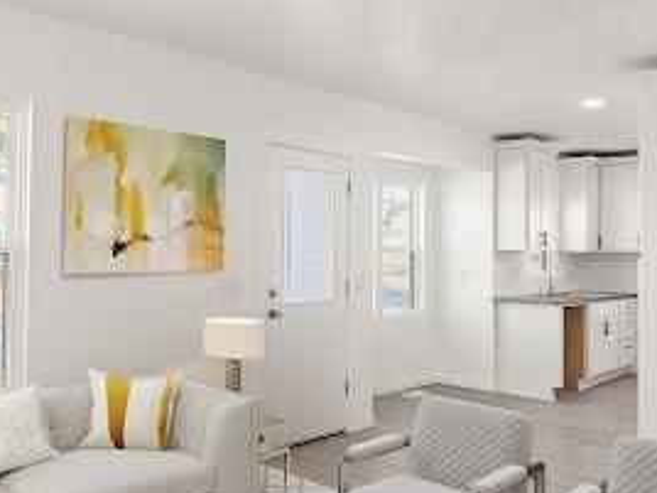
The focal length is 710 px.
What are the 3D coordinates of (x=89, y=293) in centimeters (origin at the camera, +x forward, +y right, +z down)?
(368, -130, 25)

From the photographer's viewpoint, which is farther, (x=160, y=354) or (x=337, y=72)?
(x=337, y=72)

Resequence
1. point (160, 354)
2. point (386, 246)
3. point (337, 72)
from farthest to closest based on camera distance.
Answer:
1. point (386, 246)
2. point (337, 72)
3. point (160, 354)

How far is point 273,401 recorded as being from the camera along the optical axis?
4888mm

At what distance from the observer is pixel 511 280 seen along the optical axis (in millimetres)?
8023

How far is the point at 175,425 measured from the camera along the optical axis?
3.37 metres

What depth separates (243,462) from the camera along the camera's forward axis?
3.31 metres

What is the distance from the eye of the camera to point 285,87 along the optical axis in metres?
4.98

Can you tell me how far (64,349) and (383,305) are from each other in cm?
404

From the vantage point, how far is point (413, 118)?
6.36 m

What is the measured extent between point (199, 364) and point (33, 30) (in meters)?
2.09

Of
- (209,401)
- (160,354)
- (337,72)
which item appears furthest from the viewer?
(337,72)

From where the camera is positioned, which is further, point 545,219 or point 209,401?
point 545,219

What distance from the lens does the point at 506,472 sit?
2.90 m

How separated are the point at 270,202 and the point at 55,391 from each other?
2.13 m

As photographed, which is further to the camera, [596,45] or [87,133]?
[596,45]

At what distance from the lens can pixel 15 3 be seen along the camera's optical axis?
10.8ft

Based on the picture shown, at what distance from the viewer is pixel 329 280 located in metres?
5.41

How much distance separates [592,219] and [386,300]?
2.69 meters

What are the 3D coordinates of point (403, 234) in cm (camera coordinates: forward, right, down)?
(741, 67, -11)

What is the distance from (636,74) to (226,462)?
11.9ft

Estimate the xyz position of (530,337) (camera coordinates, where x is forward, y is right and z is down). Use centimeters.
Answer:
(737, 186, 89)

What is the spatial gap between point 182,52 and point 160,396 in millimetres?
2082
